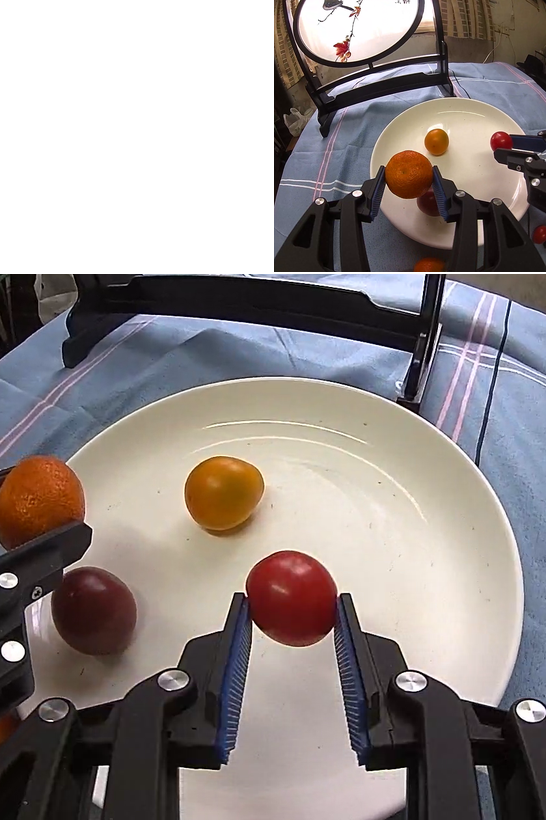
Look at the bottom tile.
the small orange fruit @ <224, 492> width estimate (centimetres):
4
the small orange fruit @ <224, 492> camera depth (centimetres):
19
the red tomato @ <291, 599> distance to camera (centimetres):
11
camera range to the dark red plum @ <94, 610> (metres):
0.15
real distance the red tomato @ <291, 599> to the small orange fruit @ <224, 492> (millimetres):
94
